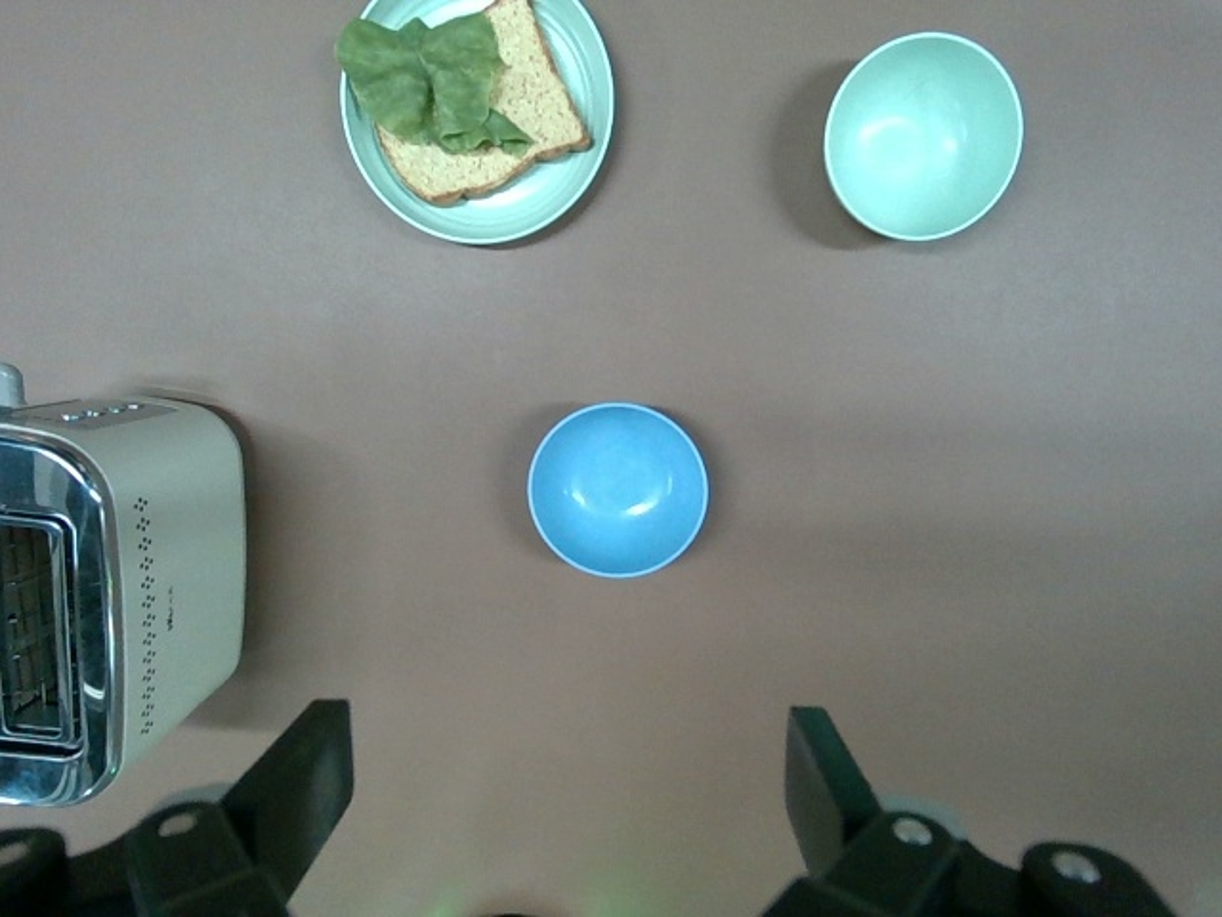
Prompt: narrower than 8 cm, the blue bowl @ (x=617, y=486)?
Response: No

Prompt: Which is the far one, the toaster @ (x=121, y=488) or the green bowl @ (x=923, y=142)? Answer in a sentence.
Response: The farther one is the green bowl.

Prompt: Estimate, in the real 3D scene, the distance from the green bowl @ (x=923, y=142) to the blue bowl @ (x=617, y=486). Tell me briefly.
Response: About 34.6 cm apart.

